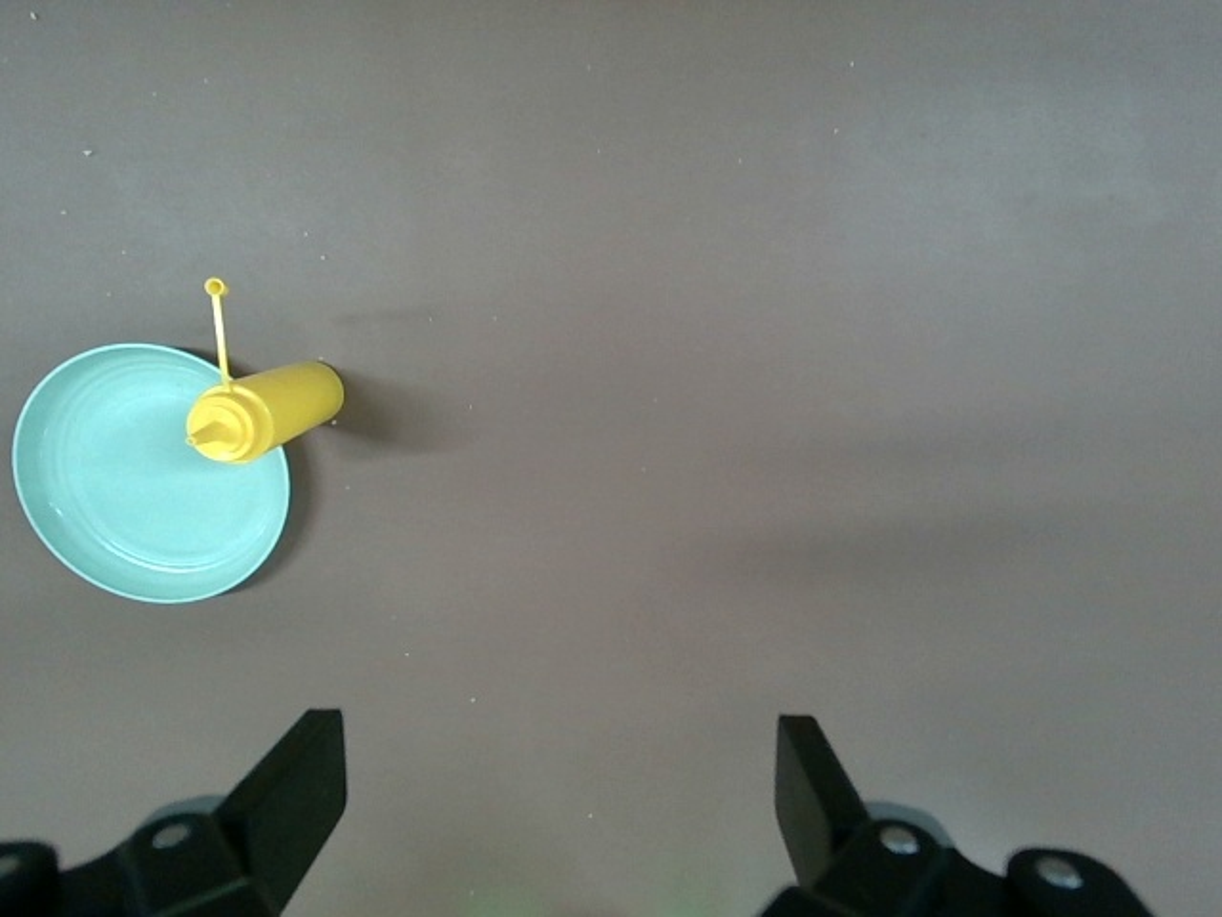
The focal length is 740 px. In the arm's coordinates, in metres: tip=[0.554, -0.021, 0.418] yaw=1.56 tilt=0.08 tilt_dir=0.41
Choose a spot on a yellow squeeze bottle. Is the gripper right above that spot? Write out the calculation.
Yellow squeeze bottle: at (239, 419)
Spot straight below the gripper: (578, 439)
Gap right in the image: about -0.188 m
Gap up in the image: about 0.038 m
Image right, in the arm's axes = (cos(yaw), sin(yaw)) = (cos(1.56), sin(1.56)) = (0.011, 1.000)
Image up, in the arm's axes = (-sin(yaw), cos(yaw)) = (-1.000, 0.011)
Move = gap right * image right + gap up * image up = -0.188 * (0.011, 1.000) + 0.038 * (-1.000, 0.011) = (-0.040, -0.188) m
Goal = tip + move = (0.554, -0.021) + (-0.040, -0.188) = (0.514, -0.209) m
Distance to move = sqrt((-0.040)^2 + (-0.188)^2) = 0.192 m
Lined up (within 0.02 m)? 0.192 >= 0.02, so no
